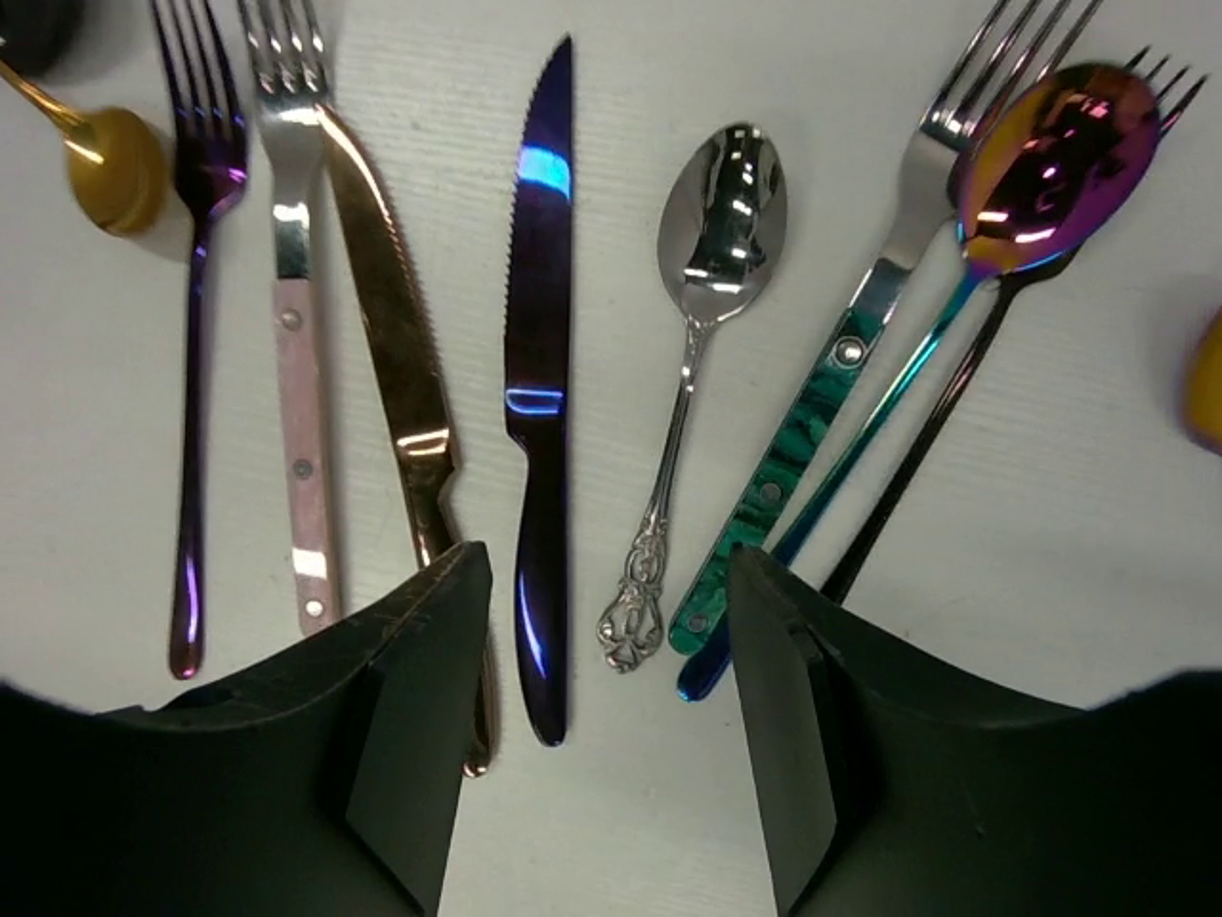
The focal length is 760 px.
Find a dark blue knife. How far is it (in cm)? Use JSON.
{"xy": [541, 247], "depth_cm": 22.3}
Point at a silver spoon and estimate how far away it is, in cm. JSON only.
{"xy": [728, 205], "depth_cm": 19.9}
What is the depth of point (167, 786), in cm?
4.9
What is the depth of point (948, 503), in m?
0.224
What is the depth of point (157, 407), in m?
0.245
